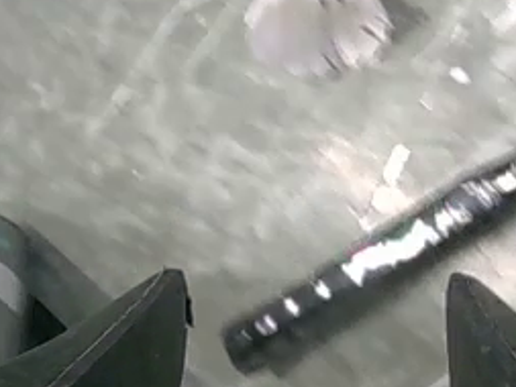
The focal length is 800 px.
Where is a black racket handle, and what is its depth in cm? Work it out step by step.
Location: (404, 243)
Opposite edges: (396, 219), (426, 266)
Span in pixels = sqrt((426 - 396)**2 + (266 - 219)**2) = 56 px
Real span ~ 2.5 cm
Depth = focal length * real span / span in pixels = 800 * 2.5 / 56 = 35.7 cm
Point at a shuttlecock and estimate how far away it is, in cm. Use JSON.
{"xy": [315, 19], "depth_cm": 37.8}
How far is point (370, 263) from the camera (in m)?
0.365
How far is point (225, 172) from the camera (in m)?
0.436
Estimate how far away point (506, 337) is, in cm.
10.9
